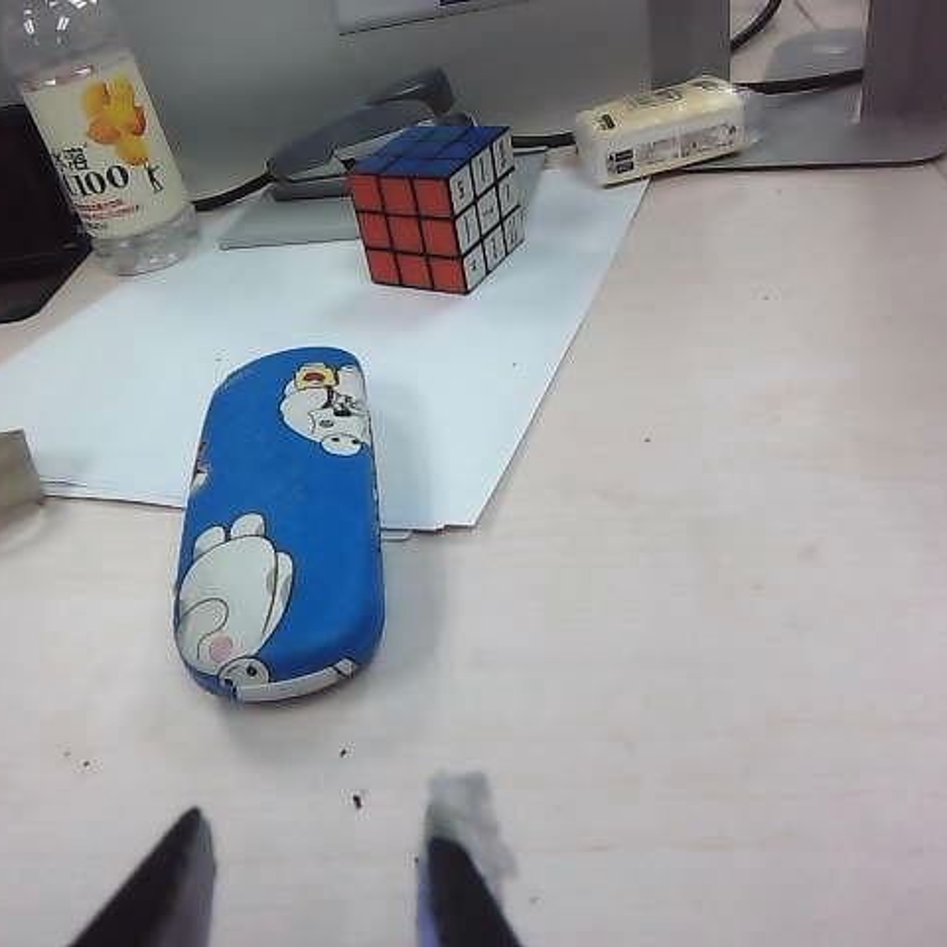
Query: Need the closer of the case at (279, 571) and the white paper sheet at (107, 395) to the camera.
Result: The case.
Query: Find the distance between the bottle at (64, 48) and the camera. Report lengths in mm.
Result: Roughly 469 millimeters.
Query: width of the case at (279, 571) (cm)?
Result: Roughly 6.2 centimeters.
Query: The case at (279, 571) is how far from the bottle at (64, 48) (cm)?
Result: Roughly 35.7 centimeters.
